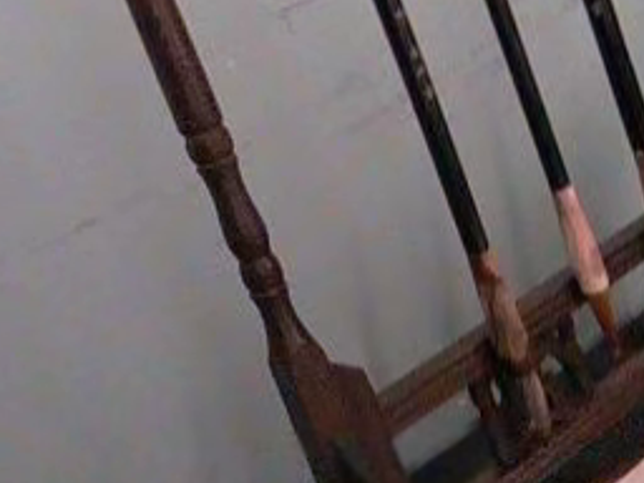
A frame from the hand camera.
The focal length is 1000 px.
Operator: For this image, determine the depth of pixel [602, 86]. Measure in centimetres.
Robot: I'd estimate 49.1 centimetres.
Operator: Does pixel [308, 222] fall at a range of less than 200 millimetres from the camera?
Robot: no
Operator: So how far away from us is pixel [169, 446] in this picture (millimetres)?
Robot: 400 millimetres from the camera.
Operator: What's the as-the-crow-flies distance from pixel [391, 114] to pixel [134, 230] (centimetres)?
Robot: That's roughly 12.7 centimetres.
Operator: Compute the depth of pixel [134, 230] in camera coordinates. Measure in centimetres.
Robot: 38.4 centimetres.
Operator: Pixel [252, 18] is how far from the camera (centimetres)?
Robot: About 40.1 centimetres from the camera.
